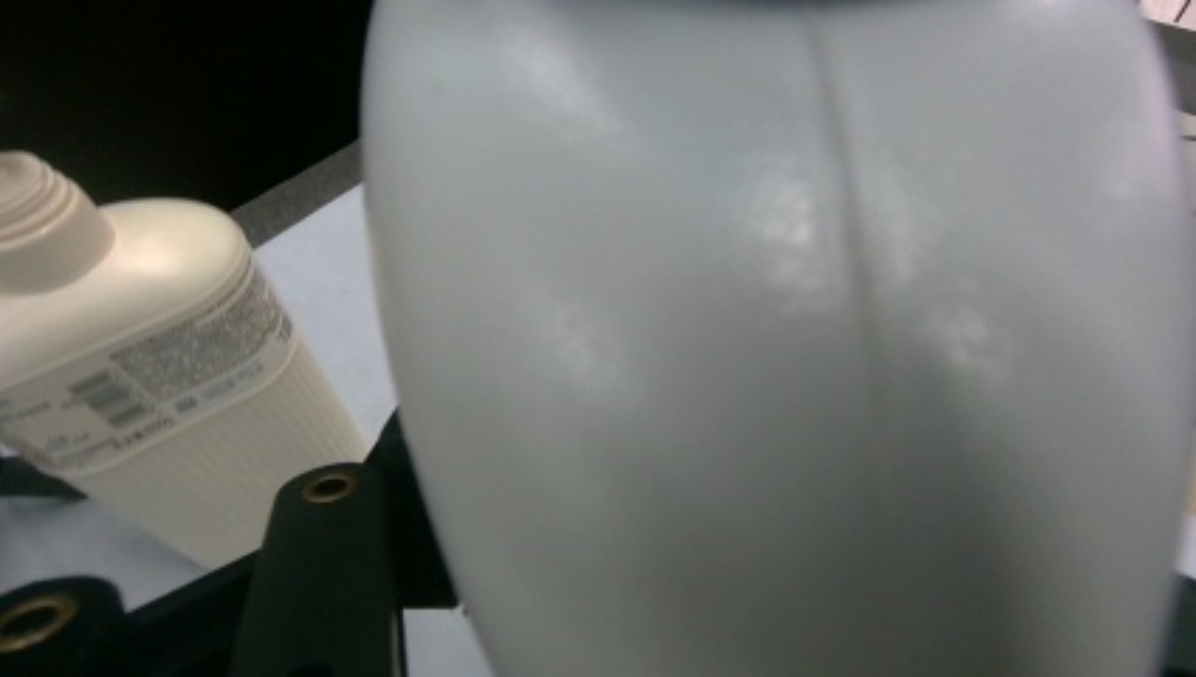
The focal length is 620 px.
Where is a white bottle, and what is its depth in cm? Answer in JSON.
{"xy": [173, 407], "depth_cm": 22.1}
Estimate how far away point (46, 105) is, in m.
1.027
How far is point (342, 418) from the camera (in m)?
0.308
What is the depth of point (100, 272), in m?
0.185
